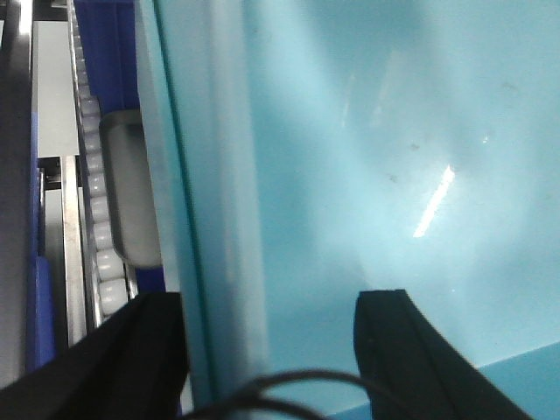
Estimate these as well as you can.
The segment joining the surface at 108,276 and the surface at 401,60 has a length of thirty-six centimetres.
Looking at the surface at 34,318 and the surface at 108,276, what sits nearer the lens is the surface at 34,318.
As the crow flies, the surface at 34,318 to the surface at 528,173 is thirty-six centimetres.
The surface at 401,60 appears at a camera distance of nineteen centimetres.
The actual distance between the surface at 534,339 and the surface at 450,248 is close to seven centimetres.
Measured from the camera, the surface at 528,173 is twenty-one centimetres away.
From the viewpoint of this photo, the surface at 450,248 is twenty centimetres away.
Along the camera's viewing axis, the surface at 498,133 is twenty-one centimetres out.
